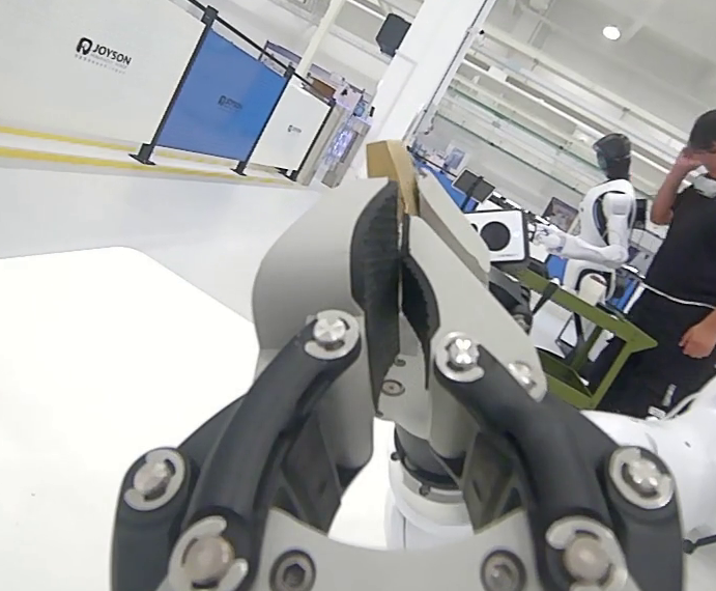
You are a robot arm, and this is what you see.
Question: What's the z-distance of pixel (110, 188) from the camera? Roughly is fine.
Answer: Roughly 105 inches

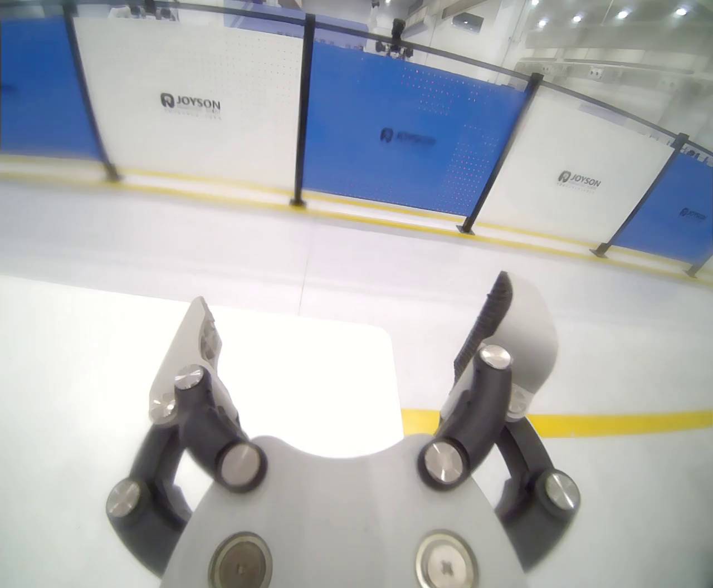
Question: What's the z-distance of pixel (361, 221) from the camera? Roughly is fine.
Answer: Roughly 80 inches

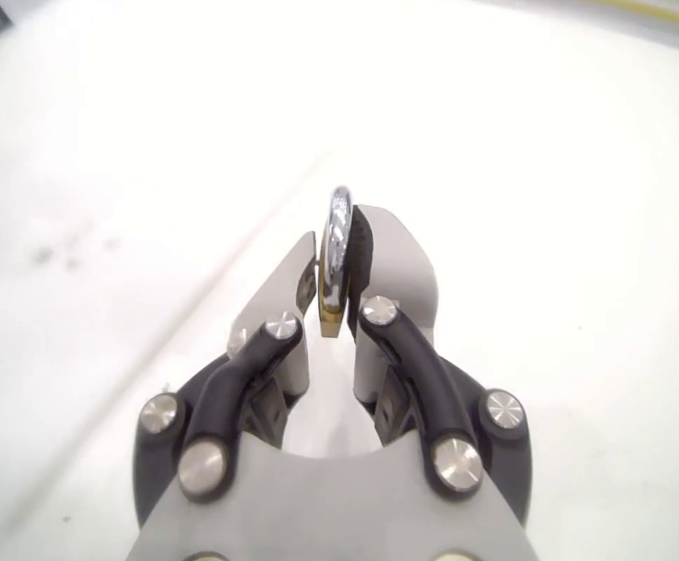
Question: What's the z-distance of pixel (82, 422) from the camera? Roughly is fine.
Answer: Roughly 7 inches

